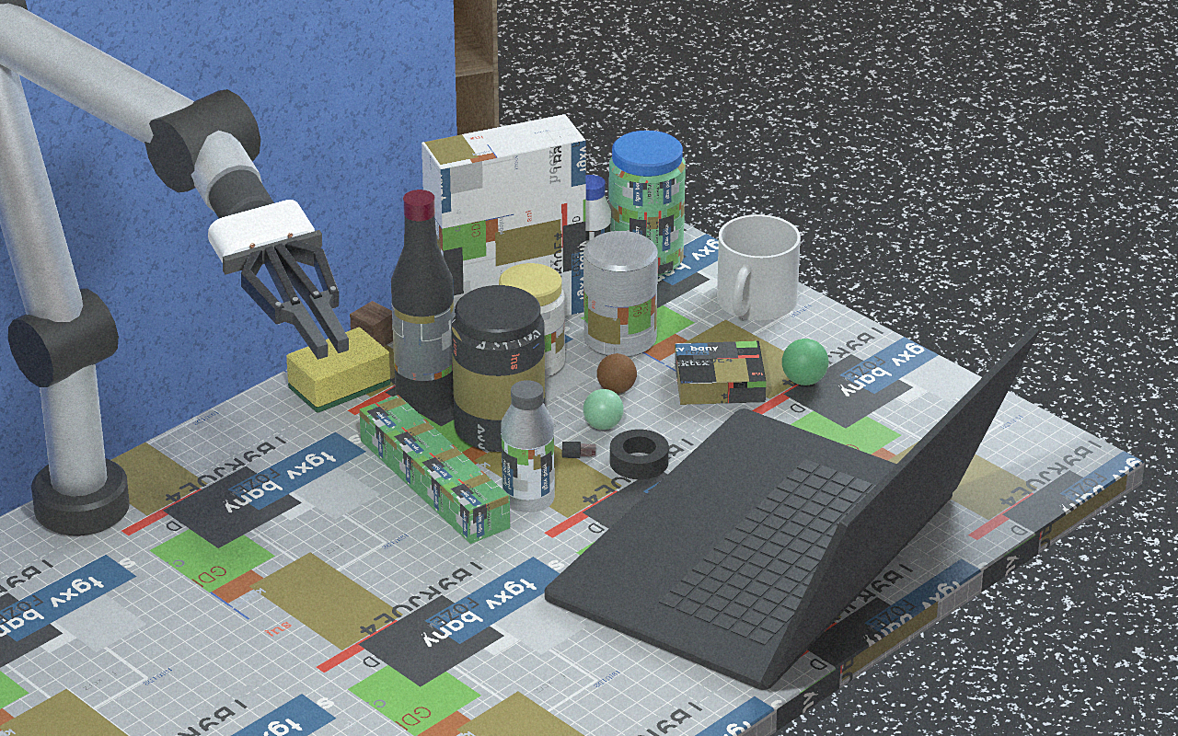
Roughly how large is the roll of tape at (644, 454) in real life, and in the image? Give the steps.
Physical size ≈ 5.6 cm
Endpoints: (610, 454), (668, 454)
Size in the image = 668 − 610 = 58 px
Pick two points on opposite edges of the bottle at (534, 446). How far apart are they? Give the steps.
Physical size ≈ 4.8 cm
Endpoints: (502, 446), (553, 446)
Size in the image = 553 − 502 = 51 px
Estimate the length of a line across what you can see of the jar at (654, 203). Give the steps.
Physical size ≈ 7.7 cm
Endpoints: (609, 203), (684, 203)
Size in the image = 684 − 609 = 75 px
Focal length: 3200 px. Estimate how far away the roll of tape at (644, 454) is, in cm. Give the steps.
Depth = focal length × physical size ÷ size in the image = 3200 × 5.6 ÷ 58 = 309.0 cm
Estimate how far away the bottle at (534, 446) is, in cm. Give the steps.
Depth = focal length × physical size ÷ size in the image = 3200 × 4.8 ÷ 51 = 301.2 cm
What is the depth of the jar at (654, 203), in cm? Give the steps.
Depth = focal length × physical size ÷ size in the image = 3200 × 7.7 ÷ 75 = 328.5 cm
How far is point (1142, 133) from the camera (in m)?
5.221
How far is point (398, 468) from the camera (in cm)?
306.3
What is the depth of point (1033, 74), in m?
5.387
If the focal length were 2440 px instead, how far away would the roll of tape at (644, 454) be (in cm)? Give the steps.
Depth = focal length × physical size ÷ size in the image = 2440 × 5.6 ÷ 58 = 235.6 cm
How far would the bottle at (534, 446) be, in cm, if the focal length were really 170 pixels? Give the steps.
Depth = focal length × physical size ÷ size in the image = 170 × 4.8 ÷ 51 = 16.0 cm
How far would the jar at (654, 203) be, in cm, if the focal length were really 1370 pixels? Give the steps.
Depth = focal length × physical size ÷ size in the image = 1370 × 7.7 ÷ 75 = 140.7 cm
